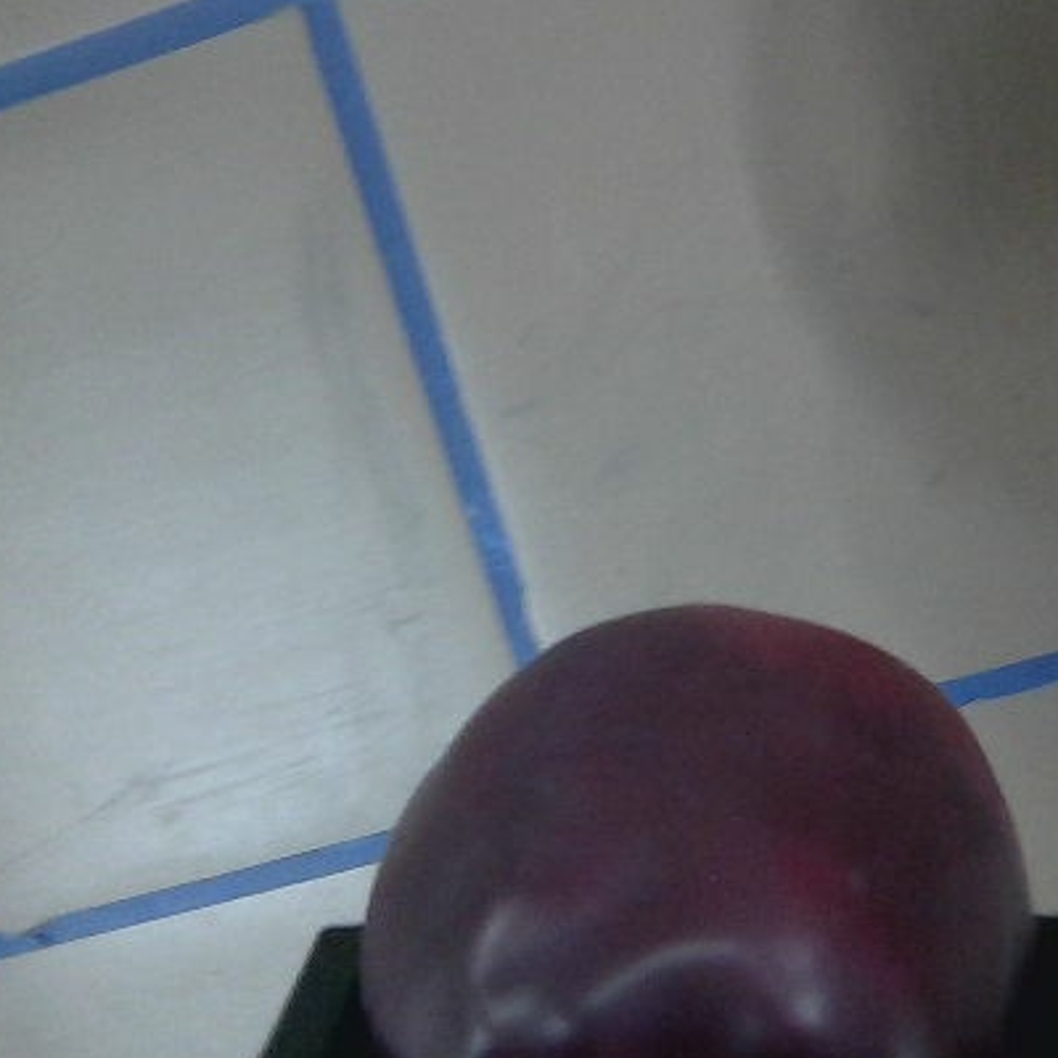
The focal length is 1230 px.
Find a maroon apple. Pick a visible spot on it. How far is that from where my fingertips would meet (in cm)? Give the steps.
Where the fingertips would meet: at (693, 966), depth ≈ 16.0 cm
Maroon apple: at (699, 900), depth ≈ 11.9 cm
Forward = object depth - fingertip depth = 11.9 - 16.0 = -4.1 cm
Right of the fingertips ≈ -0.2 cm
Down from the fingertips ≈ -2.1 cm
Total distance = √(forward² + right² + down²) = √((-4.1)² + (-0.2)² + (-2.1)²) = 4.6 cm
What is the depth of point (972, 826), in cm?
13.2
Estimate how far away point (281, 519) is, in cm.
34.5
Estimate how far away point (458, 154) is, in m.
0.314
